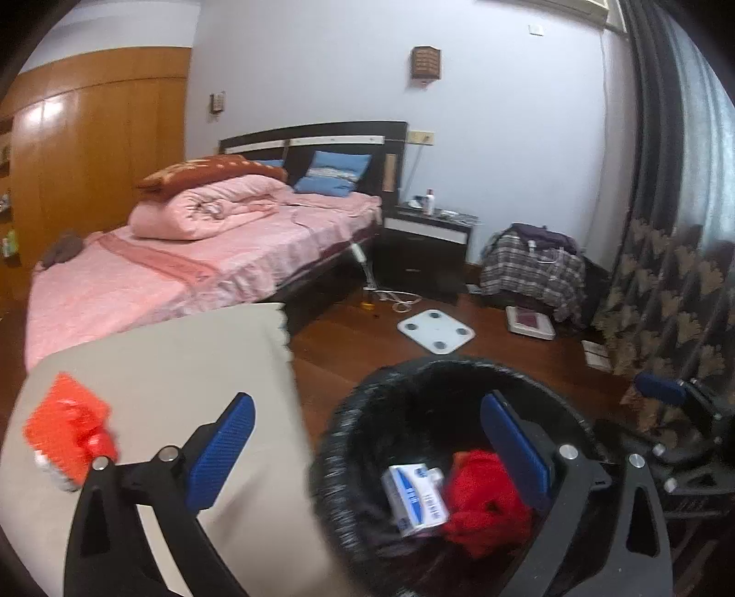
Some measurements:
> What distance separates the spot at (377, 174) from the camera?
Roughly 169 cm.
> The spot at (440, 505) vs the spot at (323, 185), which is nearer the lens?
The spot at (440, 505).
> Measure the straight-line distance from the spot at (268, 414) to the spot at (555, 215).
Roughly 178 cm.
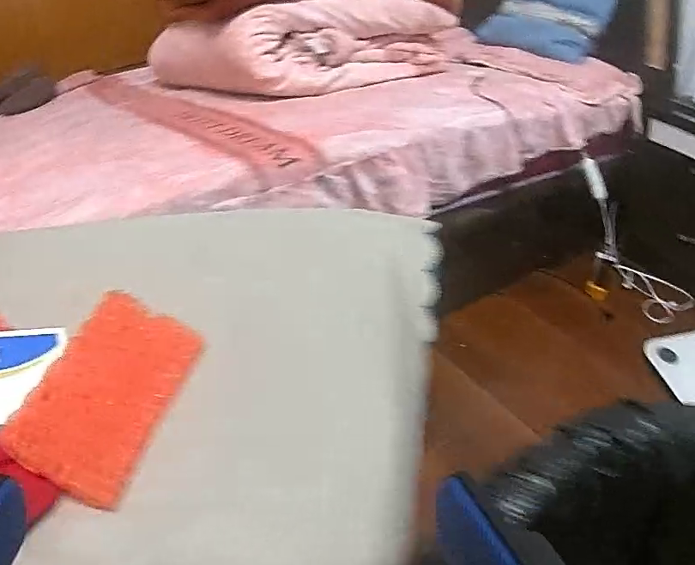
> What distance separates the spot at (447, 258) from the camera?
Roughly 111 cm.
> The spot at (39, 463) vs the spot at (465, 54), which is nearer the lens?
The spot at (39, 463).
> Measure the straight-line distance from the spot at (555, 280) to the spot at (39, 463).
Roughly 132 cm.
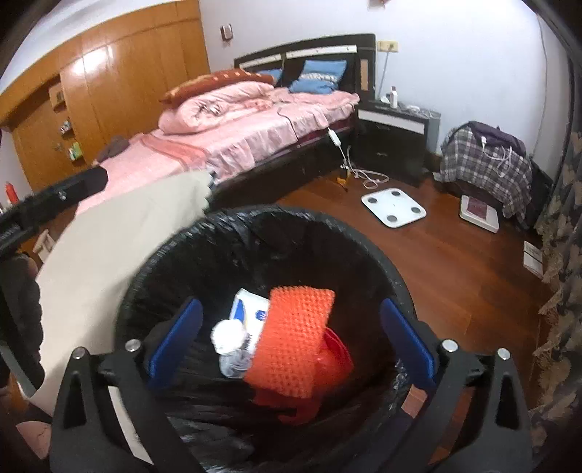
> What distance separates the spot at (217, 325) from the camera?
Roughly 30 cm.
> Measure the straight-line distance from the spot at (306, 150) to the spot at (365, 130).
Roughly 43 cm.
